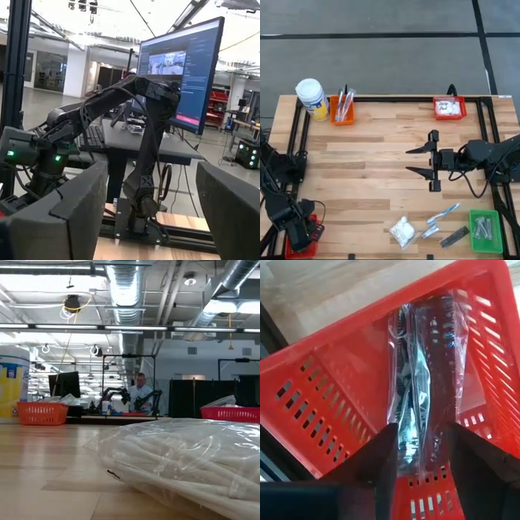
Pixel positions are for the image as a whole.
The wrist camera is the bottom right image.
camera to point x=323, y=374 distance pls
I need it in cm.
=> about 14.4 centimetres
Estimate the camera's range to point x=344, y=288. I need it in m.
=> about 0.130 metres
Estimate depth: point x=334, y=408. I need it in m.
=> about 0.149 metres
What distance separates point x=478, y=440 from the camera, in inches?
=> about 3.2 inches
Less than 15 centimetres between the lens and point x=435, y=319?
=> yes
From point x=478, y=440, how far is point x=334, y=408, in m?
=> about 0.094 metres
